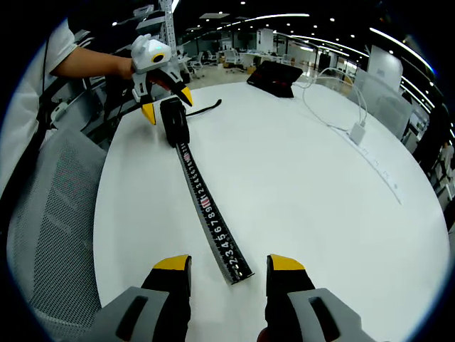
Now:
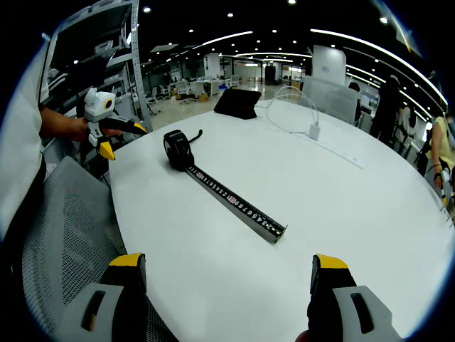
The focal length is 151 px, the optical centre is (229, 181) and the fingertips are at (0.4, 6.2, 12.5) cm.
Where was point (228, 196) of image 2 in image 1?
[203, 195]
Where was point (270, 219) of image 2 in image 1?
[238, 251]
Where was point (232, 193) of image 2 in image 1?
[208, 193]
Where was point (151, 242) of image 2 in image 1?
[113, 227]
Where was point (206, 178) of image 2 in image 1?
[191, 162]
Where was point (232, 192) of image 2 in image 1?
[208, 192]
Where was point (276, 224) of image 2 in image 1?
[243, 262]
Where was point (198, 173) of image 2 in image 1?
[186, 153]
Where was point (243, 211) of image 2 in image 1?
[211, 224]
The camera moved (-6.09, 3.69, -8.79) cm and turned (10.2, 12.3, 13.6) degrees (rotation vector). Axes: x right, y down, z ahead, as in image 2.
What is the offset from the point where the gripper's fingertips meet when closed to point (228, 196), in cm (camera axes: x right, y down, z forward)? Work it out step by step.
Same point in image 1: (203, 195)
Lens distortion: small
With the camera's turn undone = (203, 195) rotated by (-10.2, -12.3, -13.6) degrees = (174, 235)
Shift in x = 174 − 228 = -54 px
Pixels from centre = 174 − 229 = -55 px
Depth = (focal length × move right − pixels from centre × move ahead) / shift = (151 × (-6.09) − (-55) × (-8.79)) / (-54) = (-919.59 − 483.45) / (-54) = -1403.04 / (-54) = 26.0 cm
Right of the camera = (x − centre x) × depth / focal length = (228 − 229) × 26.0 / 151 = -0.2 cm
Down from the camera = (y − centre y) × depth / focal length = (196 − 181) × 26.0 / 151 = 2.6 cm
From the fingertips = (right, down, depth) − fingertips = (-0.2, 2.6, 26.0) − (0.4, 6.2, 12.5) = (-0.6, -3.6, 13.5) cm
Would closing now pinch that exact spot? no
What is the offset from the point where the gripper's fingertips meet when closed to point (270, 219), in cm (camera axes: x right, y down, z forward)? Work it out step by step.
Same point in image 1: (238, 251)
Lens distortion: small
With the camera's turn undone = (238, 251) rotated by (-10.2, -12.3, -13.6) degrees = (226, 286)
Shift in y = 286 − 219 = 67 px
Pixels from centre = 286 − 181 = 105 px
Depth = (focal length × move down − pixels from centre × move ahead) / shift = (151 × 3.69 − 105 × (-8.79)) / 67 = (557.19 − (-922.95)) / 67 = 1480.14 / 67 = 22.1 cm
Right of the camera ≈ 6.3 cm
Down from the camera ≈ 5.9 cm
From the fingertips = (right, down, depth) − fingertips = (6.3, 5.9, 22.1) − (0.4, 6.2, 12.5) = (5.9, -0.3, 9.6) cm
Would closing now pinch that exact spot? no
